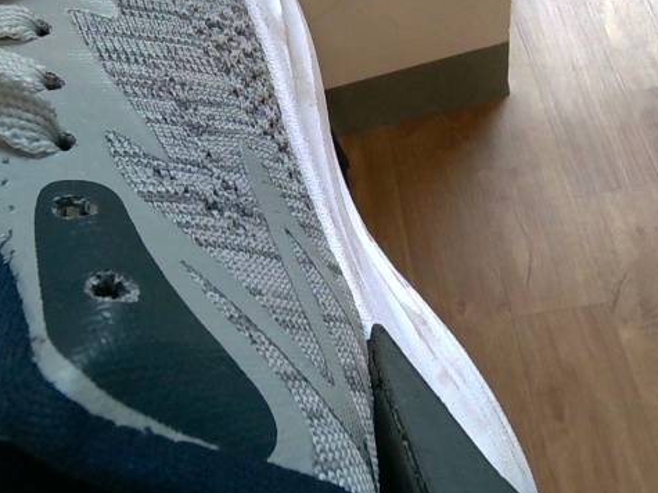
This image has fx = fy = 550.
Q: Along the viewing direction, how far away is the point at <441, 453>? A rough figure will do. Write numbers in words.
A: Seven centimetres.
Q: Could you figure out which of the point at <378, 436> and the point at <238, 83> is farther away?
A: The point at <238, 83>.
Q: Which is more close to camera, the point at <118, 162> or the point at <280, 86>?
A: The point at <118, 162>.
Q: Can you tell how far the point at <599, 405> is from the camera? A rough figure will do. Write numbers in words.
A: Sixty centimetres.
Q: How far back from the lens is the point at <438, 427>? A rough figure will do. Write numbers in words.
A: Seven centimetres.
